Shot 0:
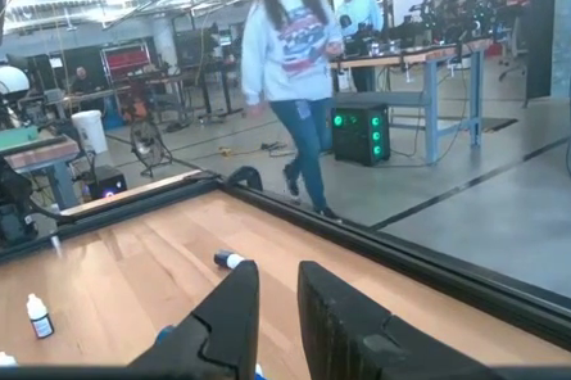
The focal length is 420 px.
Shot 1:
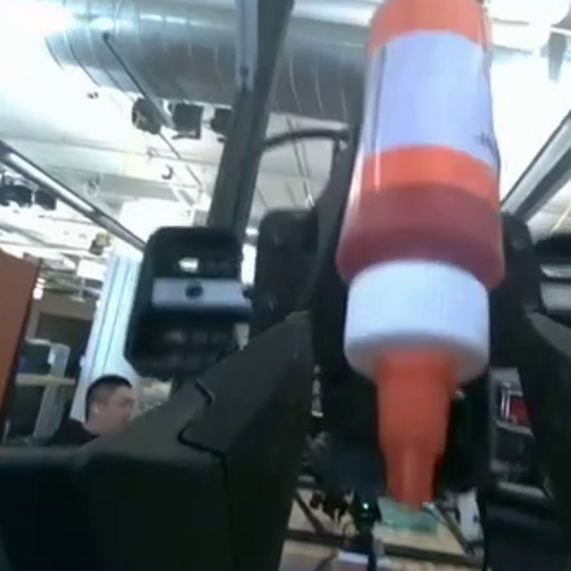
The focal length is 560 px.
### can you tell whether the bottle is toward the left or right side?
Right

